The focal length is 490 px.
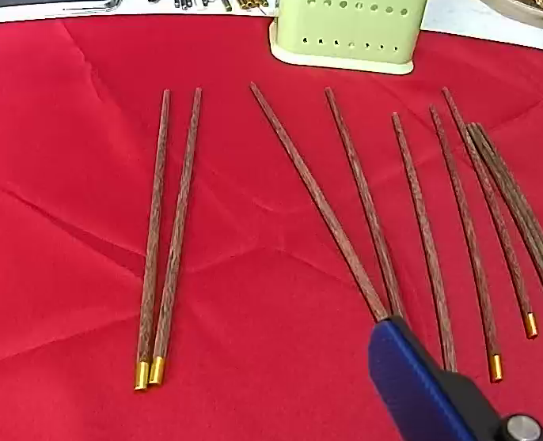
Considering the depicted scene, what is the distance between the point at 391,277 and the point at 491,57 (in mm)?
347

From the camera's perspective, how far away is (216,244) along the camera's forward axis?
0.307 metres

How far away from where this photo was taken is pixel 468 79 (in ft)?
1.515

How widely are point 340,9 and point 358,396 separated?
0.313 metres

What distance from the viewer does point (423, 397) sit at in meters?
0.093

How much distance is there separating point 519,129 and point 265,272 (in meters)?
0.299

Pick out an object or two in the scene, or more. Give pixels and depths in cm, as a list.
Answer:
- red cloth (13, 214): 30.0 cm

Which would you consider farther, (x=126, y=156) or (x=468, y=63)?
(x=468, y=63)

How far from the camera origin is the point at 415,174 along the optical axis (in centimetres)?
36.1

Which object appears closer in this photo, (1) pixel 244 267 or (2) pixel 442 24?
(1) pixel 244 267

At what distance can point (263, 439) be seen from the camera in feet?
0.773

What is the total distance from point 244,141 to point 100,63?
16.7 centimetres

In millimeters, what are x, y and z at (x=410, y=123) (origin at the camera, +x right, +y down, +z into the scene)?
(122, -81, 406)

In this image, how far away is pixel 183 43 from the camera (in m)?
0.445

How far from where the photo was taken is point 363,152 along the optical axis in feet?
1.233

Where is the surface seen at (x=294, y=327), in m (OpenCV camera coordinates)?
(0.015, 0.062, 0.278)

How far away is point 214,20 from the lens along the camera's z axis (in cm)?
47.9

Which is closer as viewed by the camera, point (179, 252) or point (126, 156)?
point (179, 252)
